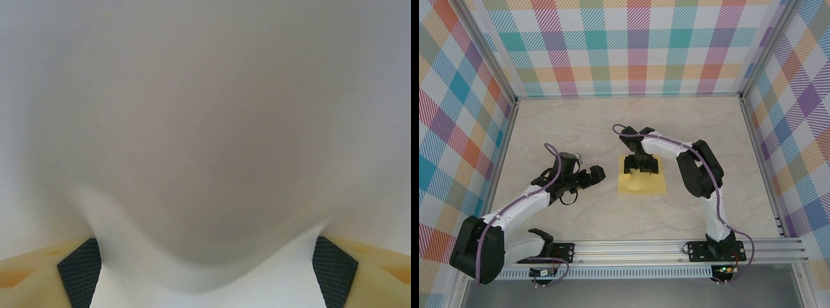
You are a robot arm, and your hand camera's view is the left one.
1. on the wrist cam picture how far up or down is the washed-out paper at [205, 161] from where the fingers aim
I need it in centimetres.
up 3.7
